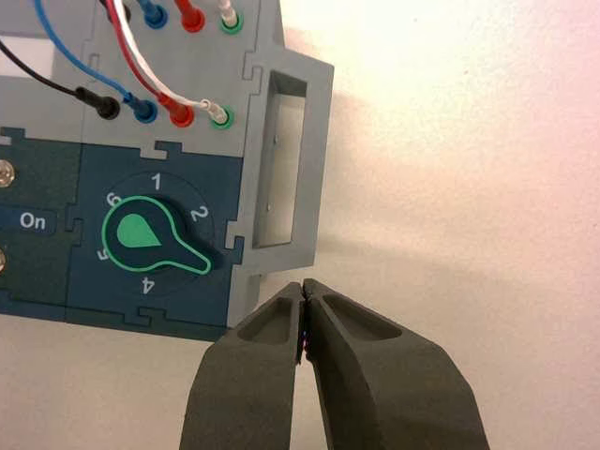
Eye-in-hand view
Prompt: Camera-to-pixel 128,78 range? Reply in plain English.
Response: As far as I can tell, pixel 128,78 is 234 millimeters from the camera.

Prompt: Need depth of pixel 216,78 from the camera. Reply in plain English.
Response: The camera sees pixel 216,78 at a depth of 234 millimeters.

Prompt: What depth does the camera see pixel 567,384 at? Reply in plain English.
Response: The image puts pixel 567,384 at a depth of 295 millimeters.

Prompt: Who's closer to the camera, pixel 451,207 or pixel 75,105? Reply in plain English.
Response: When pixel 451,207 and pixel 75,105 are compared by distance to the camera, the closer is pixel 75,105.

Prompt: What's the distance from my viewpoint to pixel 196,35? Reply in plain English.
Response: In this image, the depth of pixel 196,35 is roughly 235 millimeters.

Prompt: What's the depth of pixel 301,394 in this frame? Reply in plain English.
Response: Relative to the camera, pixel 301,394 sits at a depth of 301 millimeters.

